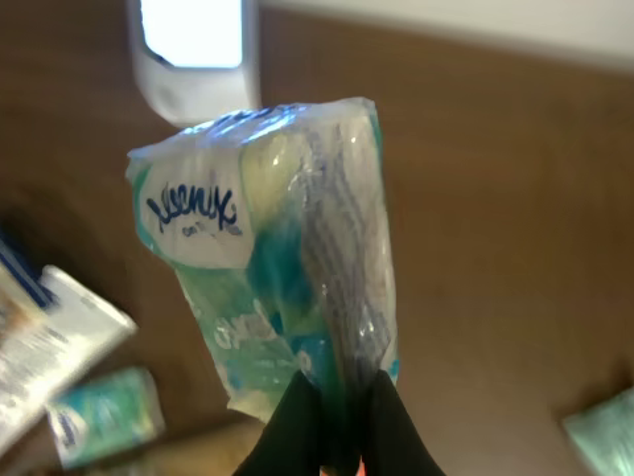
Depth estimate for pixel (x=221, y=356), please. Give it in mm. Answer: 96 mm.
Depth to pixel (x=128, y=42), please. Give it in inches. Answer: It's 17.1 in away.
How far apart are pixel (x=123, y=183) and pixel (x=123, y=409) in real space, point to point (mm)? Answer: They're about 198 mm apart.
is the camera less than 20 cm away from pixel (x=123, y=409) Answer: Nope
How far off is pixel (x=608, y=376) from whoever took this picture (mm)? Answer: Approximately 366 mm.
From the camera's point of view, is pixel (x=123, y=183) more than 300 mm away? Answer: Yep
